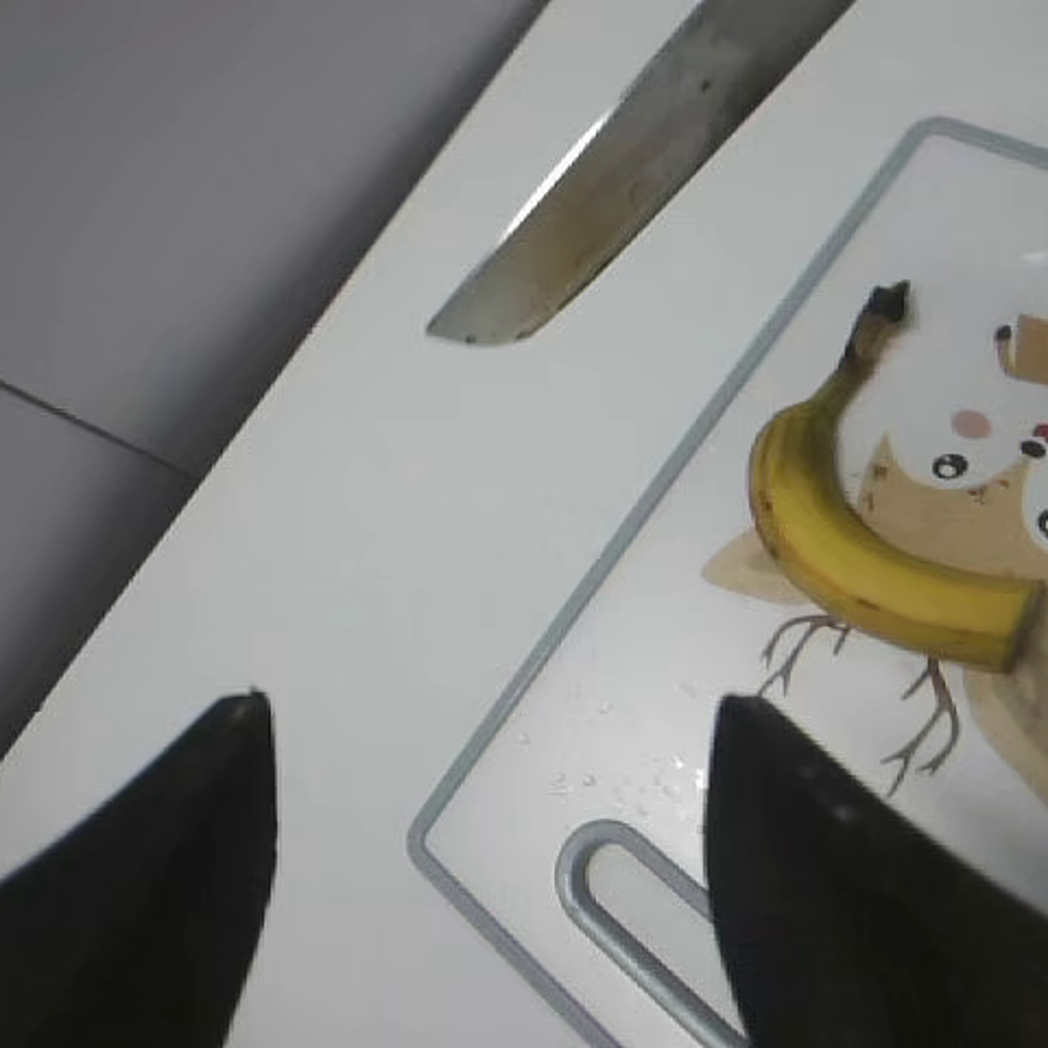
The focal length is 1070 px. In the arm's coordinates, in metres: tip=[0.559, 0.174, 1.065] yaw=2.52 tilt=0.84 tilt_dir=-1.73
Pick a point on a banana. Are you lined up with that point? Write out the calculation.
Banana: pixel (933, 610)
Going straight down, the gripper lands at: (853, 870)
Gap right in the image ≈ 0.038 m
Gap up in the image ≈ 0.078 m
Image right, in the arm's axes = (cos(yaw), sin(yaw)) = (cos(2.52), sin(2.52)) = (-0.813, 0.582)
Image up, in the arm's axes = (-sin(yaw), cos(yaw)) = (-0.582, -0.813)
Move = gap right × image right + gap up × image up = 0.038 × (-0.813, 0.582) + 0.078 × (-0.582, -0.813) = (-0.076, -0.041) m
Goal = tip + move = (0.559, 0.174) + (-0.076, -0.041) = (0.483, 0.133) m
Distance to move = √((-0.076)² + (-0.041)²) = 0.086 m
Lined up (within 0.02 m)? 0.086 ≥ 0.02, so no
